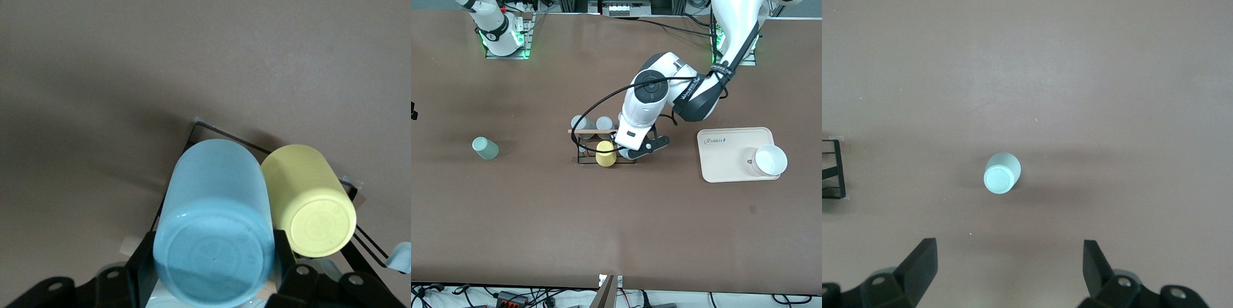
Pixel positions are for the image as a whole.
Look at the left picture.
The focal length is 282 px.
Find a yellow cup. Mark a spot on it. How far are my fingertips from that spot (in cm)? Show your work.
Where the fingertips would meet: at (216, 243), depth ~ 16.4 cm
Yellow cup: at (309, 210), depth ~ 19.6 cm
Forward = object depth - fingertip depth = 19.6 - 16.4 = 3.2 cm
Right of the fingertips ~ 6.2 cm
Down from the fingertips ~ -1.1 cm
Straight-line distance = sqrt(forward**2 + right**2 + down**2) = sqrt(3.2**2 + 6.2**2 + (-1.1)**2) = 7.1 cm
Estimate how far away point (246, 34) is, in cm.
32.4
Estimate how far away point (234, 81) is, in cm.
33.5
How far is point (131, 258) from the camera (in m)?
0.127
